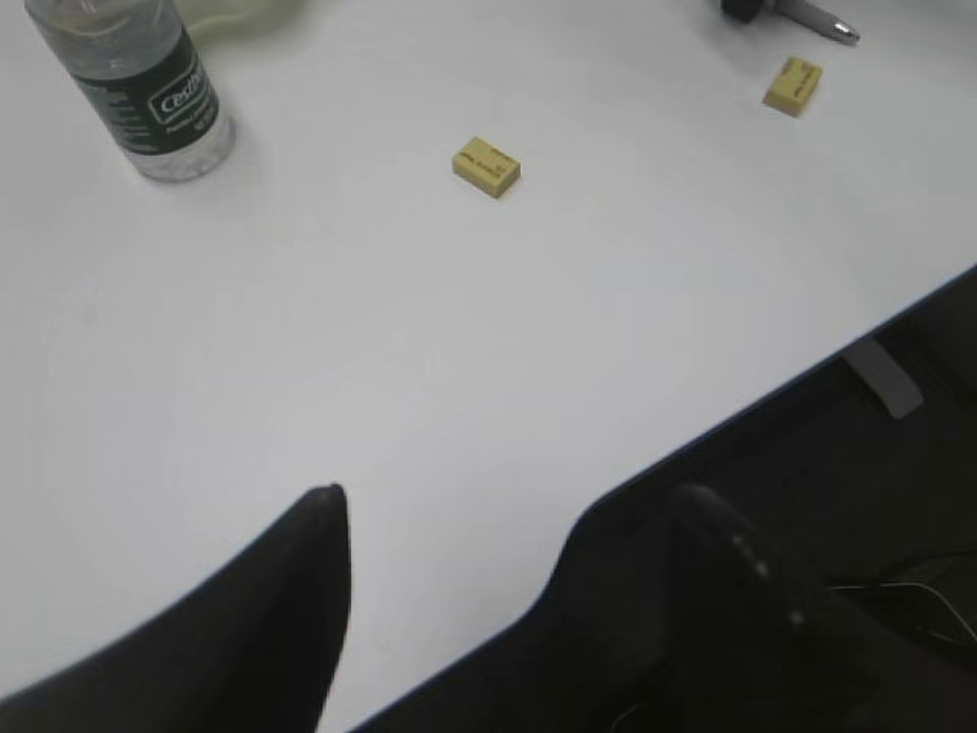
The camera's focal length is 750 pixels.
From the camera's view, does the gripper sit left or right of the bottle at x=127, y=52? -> right
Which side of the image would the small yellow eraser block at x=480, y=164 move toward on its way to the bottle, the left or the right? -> left
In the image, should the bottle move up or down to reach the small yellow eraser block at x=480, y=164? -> down
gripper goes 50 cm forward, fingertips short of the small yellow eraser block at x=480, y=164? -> no
